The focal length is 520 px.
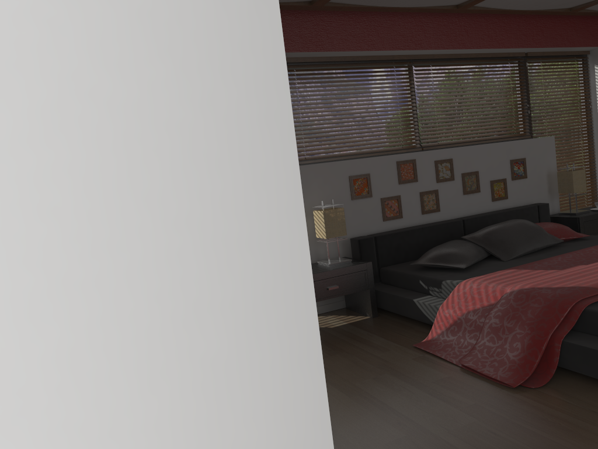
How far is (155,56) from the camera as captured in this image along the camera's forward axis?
407mm

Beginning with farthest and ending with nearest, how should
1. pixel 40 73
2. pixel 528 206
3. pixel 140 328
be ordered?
pixel 528 206, pixel 140 328, pixel 40 73

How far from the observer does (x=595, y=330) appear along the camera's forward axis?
2.50 meters

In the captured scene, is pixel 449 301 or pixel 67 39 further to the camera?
pixel 449 301

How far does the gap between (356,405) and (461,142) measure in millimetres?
3358

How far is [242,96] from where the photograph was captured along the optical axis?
0.44 meters

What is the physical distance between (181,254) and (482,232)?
13.0 feet

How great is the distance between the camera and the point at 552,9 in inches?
193

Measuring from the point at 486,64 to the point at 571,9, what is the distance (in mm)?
898

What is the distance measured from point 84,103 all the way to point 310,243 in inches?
148

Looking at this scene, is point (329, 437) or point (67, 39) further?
point (329, 437)

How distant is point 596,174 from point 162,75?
660cm

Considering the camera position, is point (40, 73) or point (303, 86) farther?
point (303, 86)

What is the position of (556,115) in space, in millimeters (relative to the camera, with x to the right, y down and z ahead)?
(2791, -1181, 5618)

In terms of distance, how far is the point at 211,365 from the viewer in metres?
0.44

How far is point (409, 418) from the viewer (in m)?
2.30

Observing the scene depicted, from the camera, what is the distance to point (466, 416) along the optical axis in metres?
2.26

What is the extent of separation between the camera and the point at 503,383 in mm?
2513

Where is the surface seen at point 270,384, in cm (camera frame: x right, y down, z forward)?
(-3, 14, 46)

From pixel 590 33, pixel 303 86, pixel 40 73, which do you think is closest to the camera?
pixel 40 73

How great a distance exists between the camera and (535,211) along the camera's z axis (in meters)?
4.91

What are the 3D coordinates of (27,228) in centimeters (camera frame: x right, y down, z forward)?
(-20, 0, 37)

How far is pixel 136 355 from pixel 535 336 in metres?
2.55
